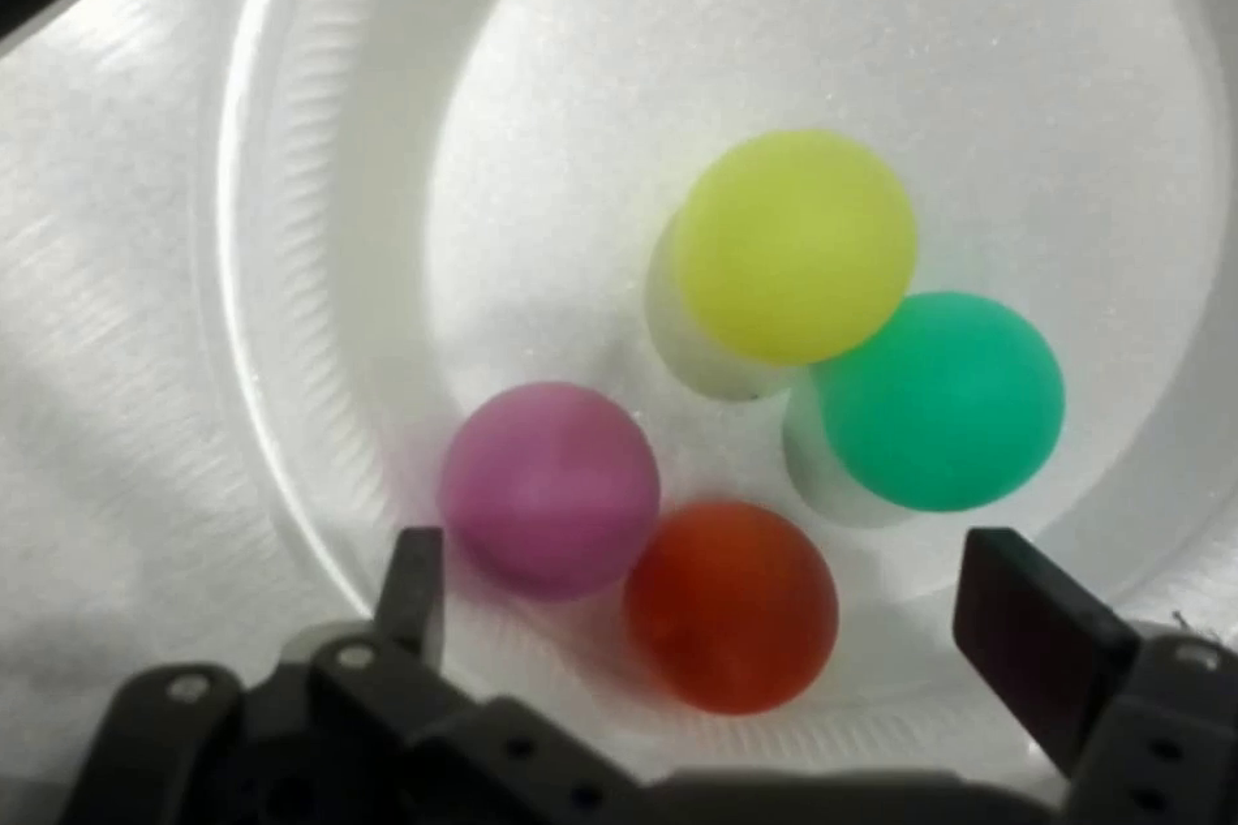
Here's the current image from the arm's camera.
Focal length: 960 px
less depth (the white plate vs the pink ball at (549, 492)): the pink ball
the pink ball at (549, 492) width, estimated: 3.8 cm
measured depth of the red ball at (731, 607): 16.4 cm
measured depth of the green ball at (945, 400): 15.9 cm
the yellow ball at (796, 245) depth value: 15.1 cm
